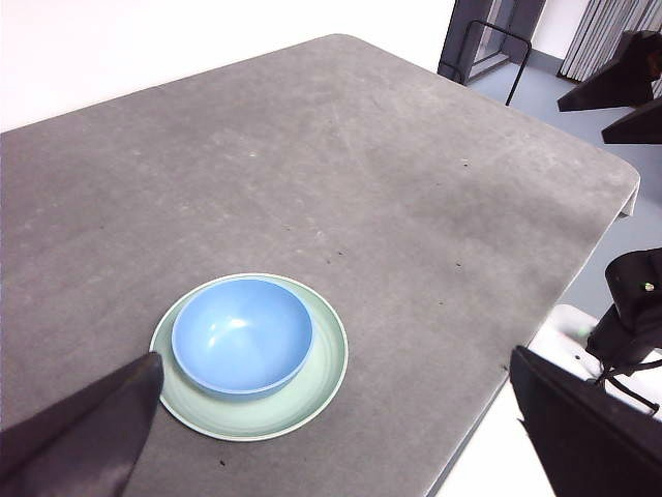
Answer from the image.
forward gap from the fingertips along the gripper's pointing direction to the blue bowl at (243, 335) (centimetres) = 34.7
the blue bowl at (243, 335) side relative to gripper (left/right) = left
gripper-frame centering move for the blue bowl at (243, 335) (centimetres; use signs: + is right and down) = (-10.6, 20.0)
